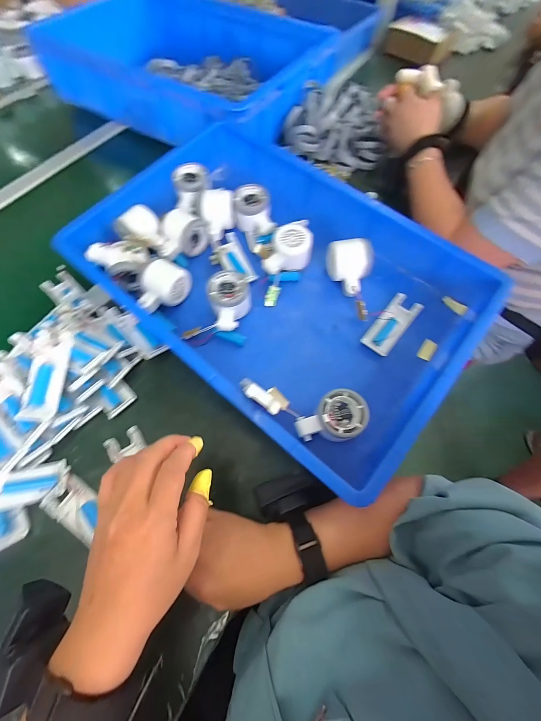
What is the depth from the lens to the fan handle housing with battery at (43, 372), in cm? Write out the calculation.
Edges: (64, 331), (45, 422)
Actual span parallel to the image plane ≈ 11.4 cm
Span in pixels = √((64 − 45)² + (422 − 331)²) = 93 px
Focal length ≈ 270 px
Distance from the camera = focal length × actual span / span in pixels = 270 × 11.4 / 93 = 33.1 cm
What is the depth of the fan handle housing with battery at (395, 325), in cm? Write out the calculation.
Edges: (406, 296), (367, 347)
Actual span parallel to the image plane ≈ 9.8 cm
Span in pixels = √((406 − 367)² + (347 − 296)²) = 64 px
Distance from the camera = focal length × actual span / span in pixels = 270 × 9.8 / 64 = 41.3 cm
